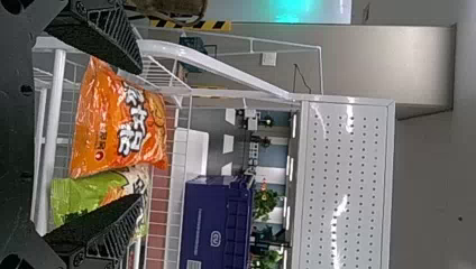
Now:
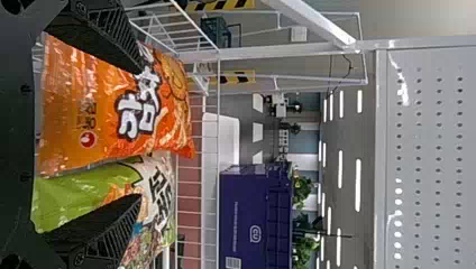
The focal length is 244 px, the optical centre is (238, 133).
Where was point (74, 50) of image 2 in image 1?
[96, 99]
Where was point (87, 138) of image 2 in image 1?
[99, 155]
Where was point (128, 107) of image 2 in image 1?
[125, 134]
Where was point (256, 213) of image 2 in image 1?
[217, 220]
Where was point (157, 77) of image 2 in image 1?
[145, 112]
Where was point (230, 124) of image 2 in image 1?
[200, 139]
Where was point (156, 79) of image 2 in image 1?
[144, 113]
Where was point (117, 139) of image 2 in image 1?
[116, 155]
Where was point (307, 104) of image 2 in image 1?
[277, 120]
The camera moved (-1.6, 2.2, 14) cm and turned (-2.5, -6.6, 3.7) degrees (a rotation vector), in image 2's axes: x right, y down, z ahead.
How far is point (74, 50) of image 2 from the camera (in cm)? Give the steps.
Same point in image 1: (96, 99)
Lens distortion: small
Without the rotation = (96, 99) rotated by (2.5, 6.6, -3.7) degrees = (129, 98)
Disparity in x = 129 - 74 = 55 px
Pixels from centre = 129 - 238 = -109 px
Depth = (focal length * move right - pixels from centre * move ahead) / disparity = (244 * (-1.6) - (-109) * 14) / 55 = (-390.4 - (-1526)) / 55 = 1135.6 / 55 = 20.6 cm
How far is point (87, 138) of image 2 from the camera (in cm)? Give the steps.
Same point in image 1: (99, 155)
Lens distortion: small
Without the rotation = (99, 155) rotated by (2.5, 6.6, -3.7) degrees = (136, 151)
Disparity in x = 136 - 87 = 49 px
Pixels from centre = 136 - 238 = -102 px
Depth = (focal length * move right - pixels from centre * move ahead) / disparity = (244 * (-1.6) - (-102) * 14) / 49 = (-390.4 - (-1428)) / 49 = 1037.6 / 49 = 21.2 cm
